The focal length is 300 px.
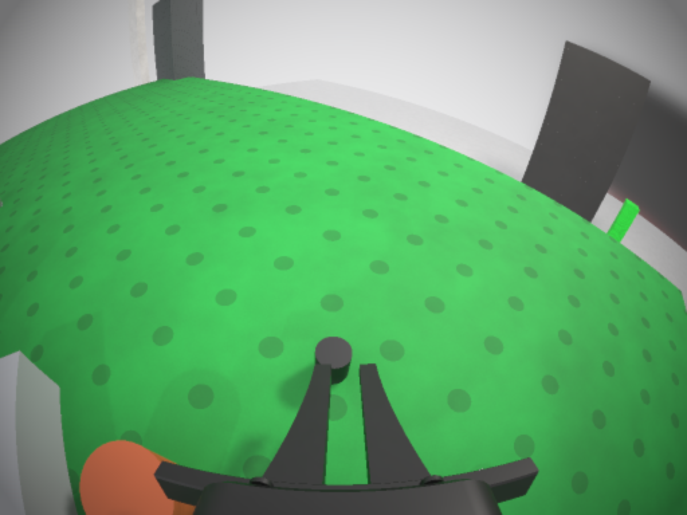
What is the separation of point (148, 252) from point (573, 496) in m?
0.30

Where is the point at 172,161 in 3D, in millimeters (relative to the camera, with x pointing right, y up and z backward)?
(-200, 112, -301)

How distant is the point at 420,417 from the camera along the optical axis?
12.5cm

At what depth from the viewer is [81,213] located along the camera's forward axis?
0.715 ft

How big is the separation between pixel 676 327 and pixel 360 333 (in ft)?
1.10

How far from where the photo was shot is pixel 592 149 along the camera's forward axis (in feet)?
3.80

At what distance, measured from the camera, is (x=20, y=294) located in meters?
0.14

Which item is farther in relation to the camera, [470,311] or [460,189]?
[460,189]

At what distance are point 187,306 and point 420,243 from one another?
16.7 cm

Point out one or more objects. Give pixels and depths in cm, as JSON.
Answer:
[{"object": "cylinder", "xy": [125, 483], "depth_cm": 6.2}, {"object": "cap", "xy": [334, 356], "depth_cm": 12.8}]

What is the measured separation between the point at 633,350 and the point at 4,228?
63.9cm

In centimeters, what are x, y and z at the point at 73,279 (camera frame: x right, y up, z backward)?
(-20.0, -1.6, -16.0)

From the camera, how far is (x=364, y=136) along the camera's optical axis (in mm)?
390

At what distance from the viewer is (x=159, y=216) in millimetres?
221

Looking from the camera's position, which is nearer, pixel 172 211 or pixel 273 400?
pixel 273 400

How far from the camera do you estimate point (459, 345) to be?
156 millimetres

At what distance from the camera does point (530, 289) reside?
0.638ft

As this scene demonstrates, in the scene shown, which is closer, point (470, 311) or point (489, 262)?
point (470, 311)
